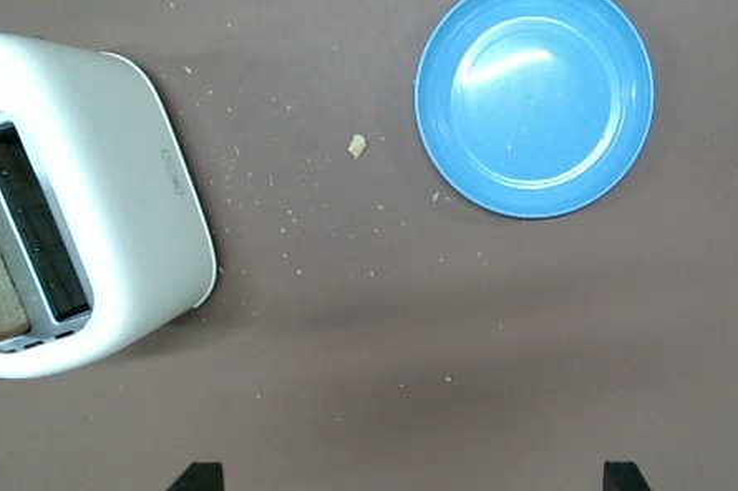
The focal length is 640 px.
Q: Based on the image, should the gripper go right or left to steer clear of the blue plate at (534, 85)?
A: Left
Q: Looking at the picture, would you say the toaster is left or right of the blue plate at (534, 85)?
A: Left
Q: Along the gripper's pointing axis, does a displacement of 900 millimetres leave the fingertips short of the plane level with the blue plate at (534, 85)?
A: No
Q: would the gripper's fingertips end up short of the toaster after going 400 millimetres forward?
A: No
